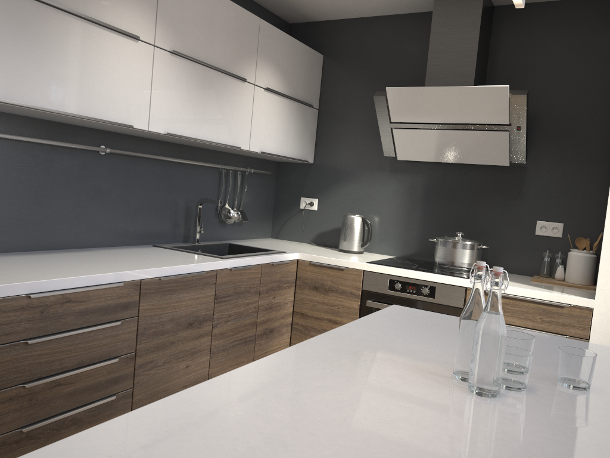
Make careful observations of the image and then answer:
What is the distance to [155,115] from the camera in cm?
254

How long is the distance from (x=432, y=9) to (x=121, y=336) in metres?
2.79

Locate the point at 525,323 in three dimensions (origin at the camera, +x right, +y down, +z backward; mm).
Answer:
(1121, 480, -2683)

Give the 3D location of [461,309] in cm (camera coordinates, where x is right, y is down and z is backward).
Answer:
(84, 43, -284)

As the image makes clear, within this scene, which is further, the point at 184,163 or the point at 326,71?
the point at 326,71

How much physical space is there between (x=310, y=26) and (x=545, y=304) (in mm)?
2571

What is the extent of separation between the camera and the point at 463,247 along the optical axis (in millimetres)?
3132

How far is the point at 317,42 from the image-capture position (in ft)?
12.9

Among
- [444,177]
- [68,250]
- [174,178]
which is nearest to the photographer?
[68,250]

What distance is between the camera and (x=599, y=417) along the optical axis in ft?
3.38

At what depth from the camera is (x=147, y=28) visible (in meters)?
2.43

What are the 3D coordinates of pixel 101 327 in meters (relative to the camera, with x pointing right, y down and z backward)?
(-0.78, 0.38, -2.03)

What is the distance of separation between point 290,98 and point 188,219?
1063 millimetres

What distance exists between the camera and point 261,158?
152 inches

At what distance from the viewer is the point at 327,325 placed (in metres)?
3.24

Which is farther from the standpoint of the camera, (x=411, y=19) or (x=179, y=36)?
(x=411, y=19)

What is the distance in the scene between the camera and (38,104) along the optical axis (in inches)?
79.5

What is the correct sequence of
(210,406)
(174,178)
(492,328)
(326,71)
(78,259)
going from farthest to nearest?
1. (326,71)
2. (174,178)
3. (78,259)
4. (492,328)
5. (210,406)

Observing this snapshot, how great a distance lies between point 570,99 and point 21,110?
2.88 metres

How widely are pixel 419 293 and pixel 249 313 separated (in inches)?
37.6

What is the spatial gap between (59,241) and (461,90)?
229 cm

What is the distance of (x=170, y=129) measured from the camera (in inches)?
104
